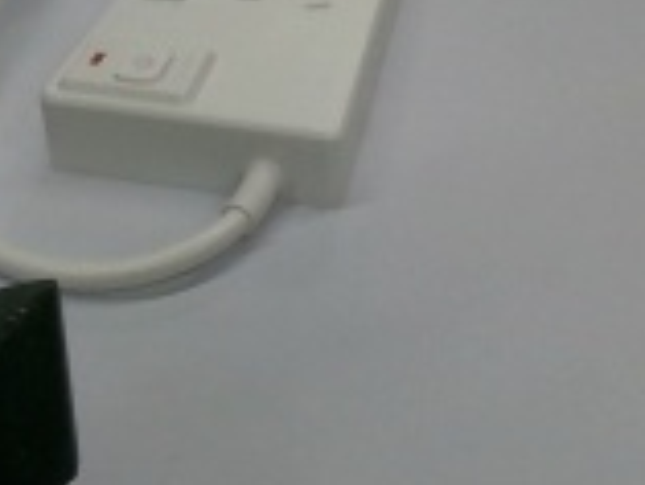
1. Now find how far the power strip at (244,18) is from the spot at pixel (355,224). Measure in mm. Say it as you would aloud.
Eighty-one millimetres.
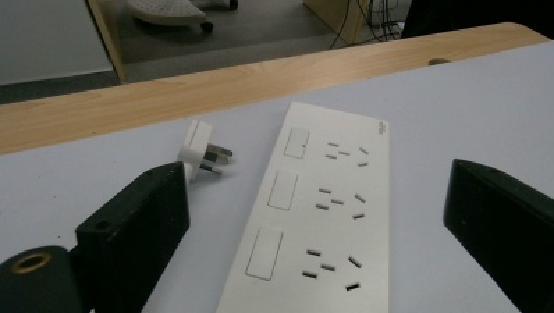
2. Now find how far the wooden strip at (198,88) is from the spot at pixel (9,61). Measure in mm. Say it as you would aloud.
One thousand one hundred sixty-eight millimetres.
